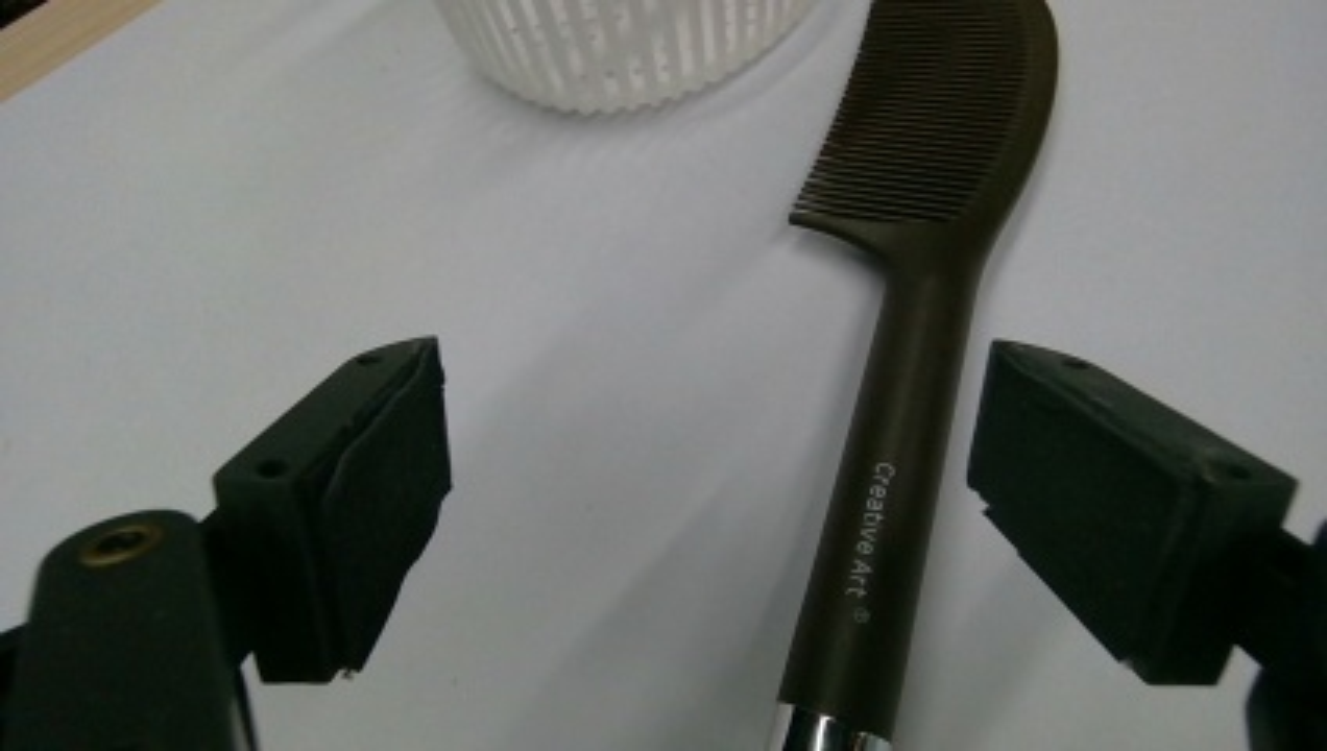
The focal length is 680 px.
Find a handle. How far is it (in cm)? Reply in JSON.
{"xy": [859, 605], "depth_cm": 11.1}
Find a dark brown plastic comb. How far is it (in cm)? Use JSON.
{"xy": [934, 145], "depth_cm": 16.7}
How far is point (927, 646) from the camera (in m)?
0.125
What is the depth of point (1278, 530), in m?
0.065
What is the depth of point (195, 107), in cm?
22.3
